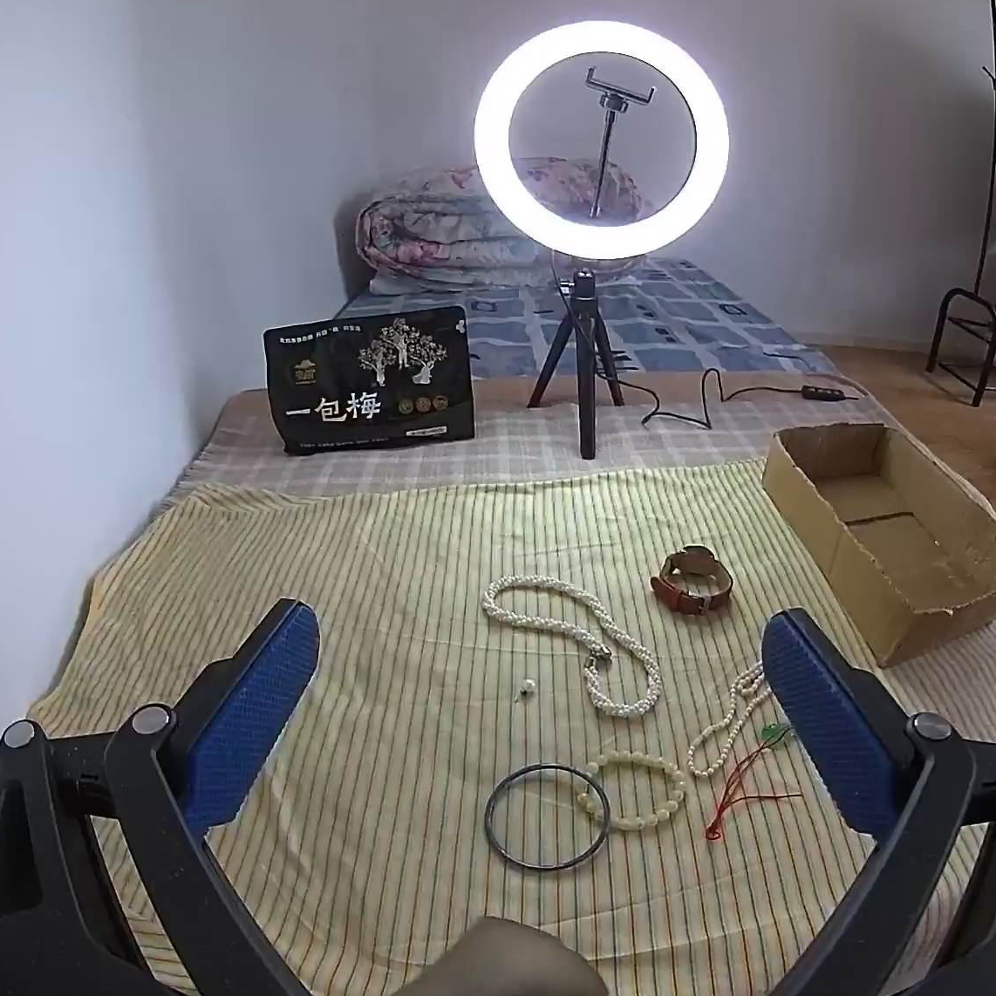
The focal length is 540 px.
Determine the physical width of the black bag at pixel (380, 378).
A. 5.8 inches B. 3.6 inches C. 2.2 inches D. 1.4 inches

A.

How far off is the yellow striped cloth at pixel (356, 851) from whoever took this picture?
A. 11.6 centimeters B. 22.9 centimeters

B.

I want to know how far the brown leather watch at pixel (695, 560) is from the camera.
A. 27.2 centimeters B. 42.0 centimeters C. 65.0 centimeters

B.

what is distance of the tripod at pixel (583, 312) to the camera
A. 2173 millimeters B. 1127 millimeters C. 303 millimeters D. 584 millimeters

D.

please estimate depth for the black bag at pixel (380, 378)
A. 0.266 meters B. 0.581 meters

B.

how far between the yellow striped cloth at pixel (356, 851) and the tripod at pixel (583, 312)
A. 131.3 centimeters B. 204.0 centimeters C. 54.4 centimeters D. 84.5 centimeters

C.

